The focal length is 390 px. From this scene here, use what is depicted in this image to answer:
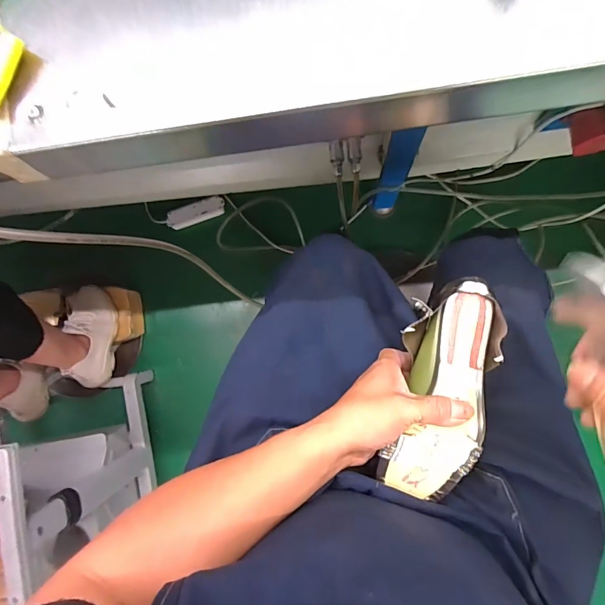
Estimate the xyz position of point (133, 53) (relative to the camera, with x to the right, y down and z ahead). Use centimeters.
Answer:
(-13.0, -19.2, 29.8)

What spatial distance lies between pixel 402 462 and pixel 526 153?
2.001ft

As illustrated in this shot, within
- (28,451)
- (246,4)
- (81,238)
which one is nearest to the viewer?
(246,4)

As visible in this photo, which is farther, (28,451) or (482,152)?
(28,451)

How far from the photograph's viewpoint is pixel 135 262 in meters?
0.983

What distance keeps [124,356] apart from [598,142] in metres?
1.039

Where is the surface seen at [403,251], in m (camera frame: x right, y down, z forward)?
(0.263, -0.131, 1.002)

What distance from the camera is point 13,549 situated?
56.1cm

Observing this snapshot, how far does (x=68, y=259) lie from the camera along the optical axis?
3.336ft

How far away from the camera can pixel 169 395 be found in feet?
3.246

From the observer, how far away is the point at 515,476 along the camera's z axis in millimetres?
384

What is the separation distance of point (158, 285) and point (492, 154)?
0.833 meters

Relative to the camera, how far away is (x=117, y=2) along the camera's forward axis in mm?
302

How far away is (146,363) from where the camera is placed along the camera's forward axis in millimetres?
1011

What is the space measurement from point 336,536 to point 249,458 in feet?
0.330

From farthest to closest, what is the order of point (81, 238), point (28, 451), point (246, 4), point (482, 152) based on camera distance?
1. point (28, 451)
2. point (482, 152)
3. point (81, 238)
4. point (246, 4)

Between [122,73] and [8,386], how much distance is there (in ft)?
2.754

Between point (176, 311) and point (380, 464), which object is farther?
point (176, 311)

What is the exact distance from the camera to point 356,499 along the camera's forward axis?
1.152 ft

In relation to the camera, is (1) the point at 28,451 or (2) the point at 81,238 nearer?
(2) the point at 81,238

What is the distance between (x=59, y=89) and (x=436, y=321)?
1.246 ft

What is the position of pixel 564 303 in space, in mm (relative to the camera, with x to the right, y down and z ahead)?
(186, 1, 275)

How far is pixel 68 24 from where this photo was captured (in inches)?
11.83
